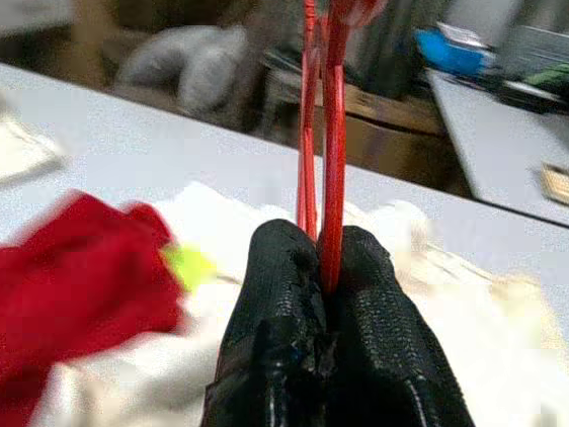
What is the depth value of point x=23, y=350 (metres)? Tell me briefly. The estimated depth of point x=23, y=350 from the camera is 0.19 metres.
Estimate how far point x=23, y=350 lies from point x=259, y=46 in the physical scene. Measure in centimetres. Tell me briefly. Point x=259, y=46 and point x=23, y=350 sit about 114 centimetres from each other.
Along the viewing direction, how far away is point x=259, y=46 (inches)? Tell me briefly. Measured from the camera, point x=259, y=46 is 47 inches away.
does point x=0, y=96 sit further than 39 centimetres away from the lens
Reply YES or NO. YES
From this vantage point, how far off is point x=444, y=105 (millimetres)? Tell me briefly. Measured from the camera, point x=444, y=105 is 929 millimetres away.
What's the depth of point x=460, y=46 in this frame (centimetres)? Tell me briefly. Point x=460, y=46 has a depth from the camera of 113 centimetres.
